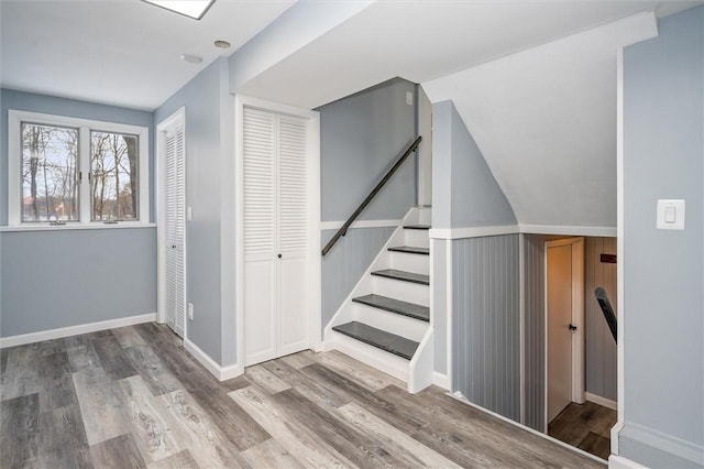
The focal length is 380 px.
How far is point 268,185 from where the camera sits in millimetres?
3072

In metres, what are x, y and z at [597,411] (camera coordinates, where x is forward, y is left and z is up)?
(3.88, -2.51, -1.80)

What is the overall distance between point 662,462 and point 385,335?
5.95ft

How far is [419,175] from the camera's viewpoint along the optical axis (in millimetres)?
4223

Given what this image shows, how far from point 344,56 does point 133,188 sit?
330 centimetres

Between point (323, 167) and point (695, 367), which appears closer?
point (695, 367)

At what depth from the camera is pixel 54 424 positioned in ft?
7.26

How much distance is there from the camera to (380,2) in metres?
1.53

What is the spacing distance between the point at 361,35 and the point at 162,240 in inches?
132

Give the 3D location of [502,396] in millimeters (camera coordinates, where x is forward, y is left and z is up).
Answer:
(2998, -1185, -1281)

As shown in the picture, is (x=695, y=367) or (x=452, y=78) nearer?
(x=695, y=367)

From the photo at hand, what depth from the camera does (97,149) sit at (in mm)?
4000

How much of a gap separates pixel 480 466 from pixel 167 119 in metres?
3.85

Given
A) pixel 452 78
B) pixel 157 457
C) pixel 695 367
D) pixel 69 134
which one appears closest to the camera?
pixel 695 367

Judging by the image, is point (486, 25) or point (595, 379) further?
point (595, 379)

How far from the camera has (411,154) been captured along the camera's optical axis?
415 centimetres

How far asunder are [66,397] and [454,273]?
273cm

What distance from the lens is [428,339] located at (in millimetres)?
2604

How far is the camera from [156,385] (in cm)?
271

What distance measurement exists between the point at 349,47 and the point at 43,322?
12.7 feet

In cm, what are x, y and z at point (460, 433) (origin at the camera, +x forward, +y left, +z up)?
(209, -60, -109)

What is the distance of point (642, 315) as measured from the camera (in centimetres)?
169

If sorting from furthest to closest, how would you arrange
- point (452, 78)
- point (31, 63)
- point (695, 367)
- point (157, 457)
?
point (31, 63) > point (452, 78) > point (157, 457) > point (695, 367)
